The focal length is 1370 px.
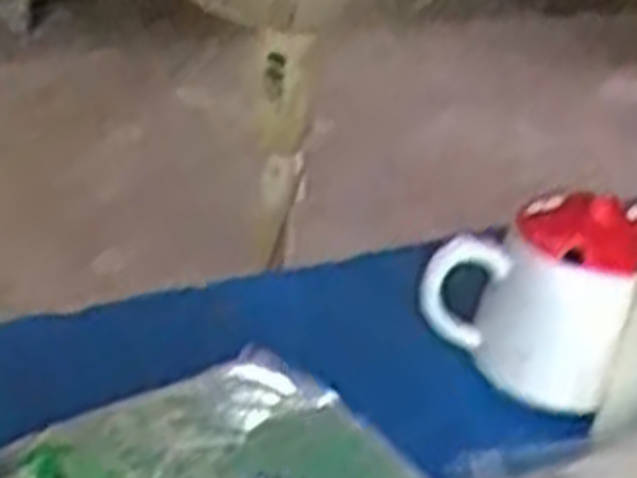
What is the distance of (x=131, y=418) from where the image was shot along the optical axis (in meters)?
0.590

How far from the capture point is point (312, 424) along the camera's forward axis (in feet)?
1.951

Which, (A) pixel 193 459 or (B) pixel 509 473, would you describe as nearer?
(A) pixel 193 459

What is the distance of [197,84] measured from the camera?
2.127m

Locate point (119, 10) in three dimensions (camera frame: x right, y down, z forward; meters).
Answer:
(-0.310, -0.356, 2.138)

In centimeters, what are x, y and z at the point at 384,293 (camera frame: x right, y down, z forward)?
(3.8, 3.1, 78.9)

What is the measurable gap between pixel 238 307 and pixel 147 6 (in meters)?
1.401

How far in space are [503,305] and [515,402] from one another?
0.058m

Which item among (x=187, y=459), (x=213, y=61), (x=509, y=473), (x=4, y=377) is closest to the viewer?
(x=187, y=459)

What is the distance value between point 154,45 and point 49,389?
56.01 inches

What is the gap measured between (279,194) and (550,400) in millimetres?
695

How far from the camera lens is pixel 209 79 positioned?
210.6 cm

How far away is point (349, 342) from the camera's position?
78.6 centimetres

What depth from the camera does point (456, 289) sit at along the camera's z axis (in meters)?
0.709

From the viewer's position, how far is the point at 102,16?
84.64 inches

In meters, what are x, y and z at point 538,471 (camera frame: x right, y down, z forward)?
(0.104, 0.110, 0.657)

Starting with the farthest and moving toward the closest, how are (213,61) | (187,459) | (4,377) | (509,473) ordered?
(213,61)
(4,377)
(509,473)
(187,459)

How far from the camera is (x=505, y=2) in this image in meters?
2.504

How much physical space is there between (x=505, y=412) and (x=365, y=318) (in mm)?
99

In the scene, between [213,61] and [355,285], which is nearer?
[355,285]

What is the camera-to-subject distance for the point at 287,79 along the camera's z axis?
134.8 centimetres

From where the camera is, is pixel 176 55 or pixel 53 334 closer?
pixel 53 334

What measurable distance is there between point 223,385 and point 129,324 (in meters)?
0.167
